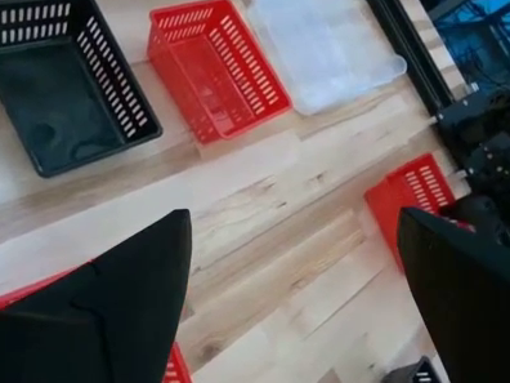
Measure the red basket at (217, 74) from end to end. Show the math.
Real size ≈ 15.7 cm
Opposite edges: (177, 6), (249, 128)
Size in pixels = √((249 - 177)² + (128 - 6)²) = 142 px
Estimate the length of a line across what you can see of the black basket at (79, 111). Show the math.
Real size ≈ 11.2 cm
Opposite edges: (2, 99), (115, 42)
Size in pixels = √((115 - 2)² + (99 - 42)²) = 127 px
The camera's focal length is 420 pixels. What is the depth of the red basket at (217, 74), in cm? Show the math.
Distance = focal length × real size / size in pixels = 420 × 15.7 / 142 = 46.4 cm
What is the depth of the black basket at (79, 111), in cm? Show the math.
Distance = focal length × real size / size in pixels = 420 × 11.2 / 127 = 37.0 cm
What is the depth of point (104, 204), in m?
0.39
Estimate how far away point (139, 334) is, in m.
0.07
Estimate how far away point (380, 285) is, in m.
0.55
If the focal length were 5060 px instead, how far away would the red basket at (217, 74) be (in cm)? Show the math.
Distance = focal length × real size / size in pixels = 5060 × 15.7 / 142 = 559.5 cm
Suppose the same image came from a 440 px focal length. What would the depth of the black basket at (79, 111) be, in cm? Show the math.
Distance = focal length × real size / size in pixels = 440 × 11.2 / 127 = 38.8 cm
